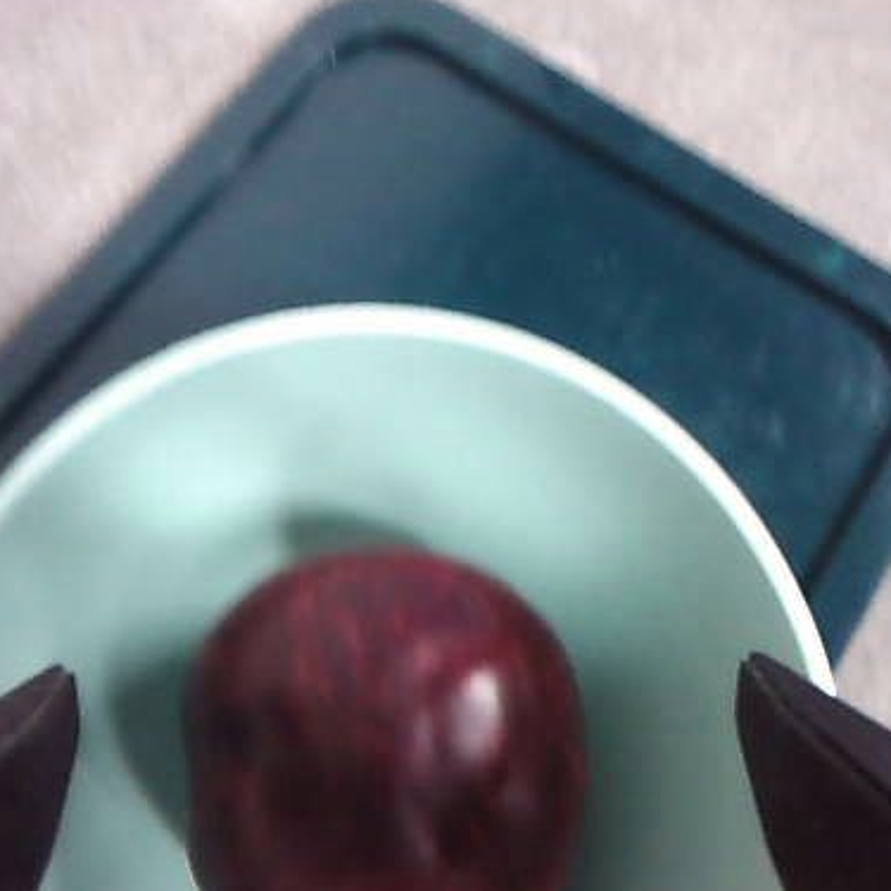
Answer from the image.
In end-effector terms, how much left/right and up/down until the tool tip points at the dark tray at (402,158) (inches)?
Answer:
0.1in left / 1.8in up
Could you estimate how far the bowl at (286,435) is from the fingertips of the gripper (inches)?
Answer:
Around 2.6in
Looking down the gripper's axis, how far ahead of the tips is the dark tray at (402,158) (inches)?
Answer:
Around 5.3in
